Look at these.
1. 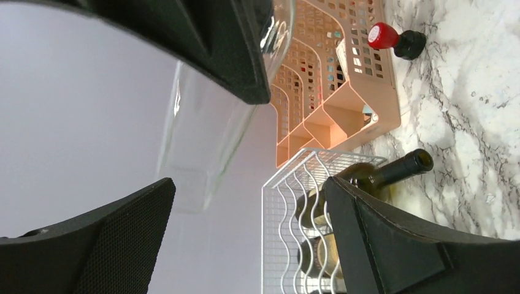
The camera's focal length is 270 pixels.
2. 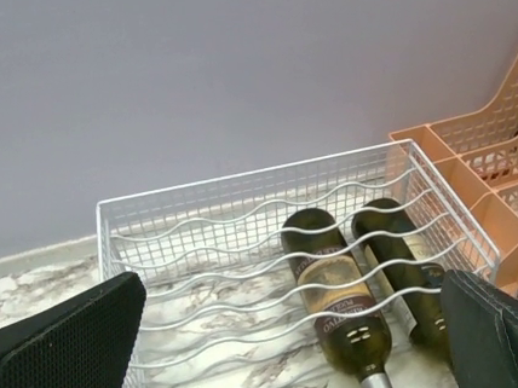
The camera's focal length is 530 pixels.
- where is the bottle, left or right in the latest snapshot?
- Right
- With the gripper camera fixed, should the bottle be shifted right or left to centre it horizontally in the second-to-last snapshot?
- Left
